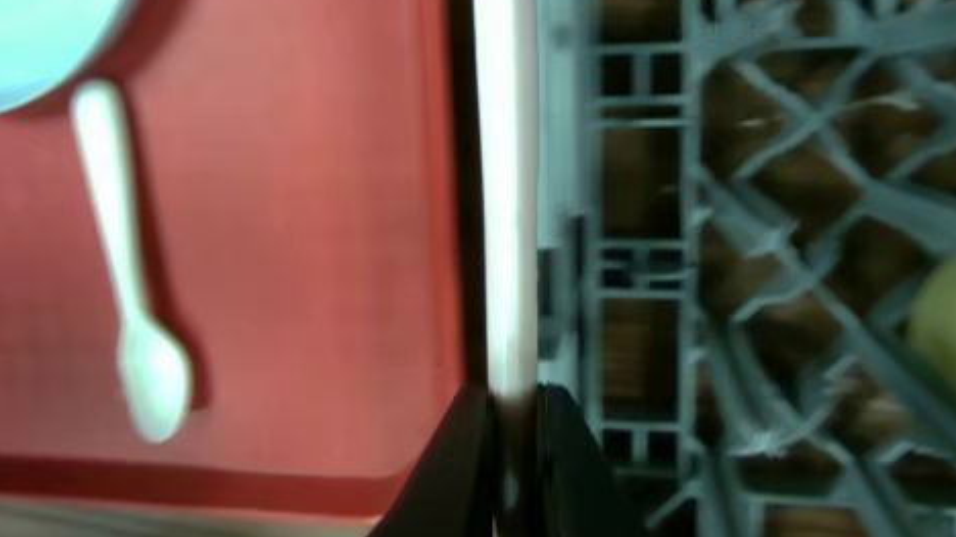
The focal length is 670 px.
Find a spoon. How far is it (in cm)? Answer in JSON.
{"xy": [154, 356], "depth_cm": 29.2}
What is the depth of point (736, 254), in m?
0.249
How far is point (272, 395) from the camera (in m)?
0.292
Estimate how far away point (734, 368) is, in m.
0.250
